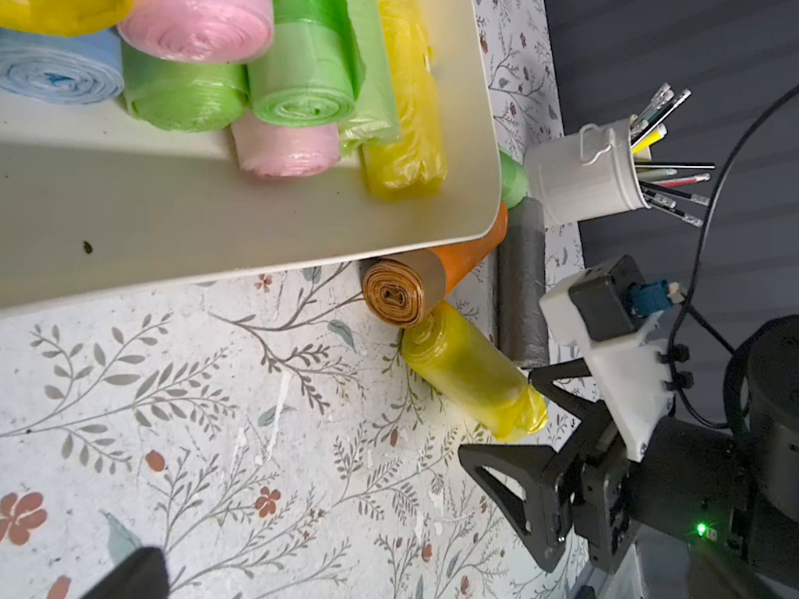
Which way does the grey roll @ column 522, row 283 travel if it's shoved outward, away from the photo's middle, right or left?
right
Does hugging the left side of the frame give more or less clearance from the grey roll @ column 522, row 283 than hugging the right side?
more
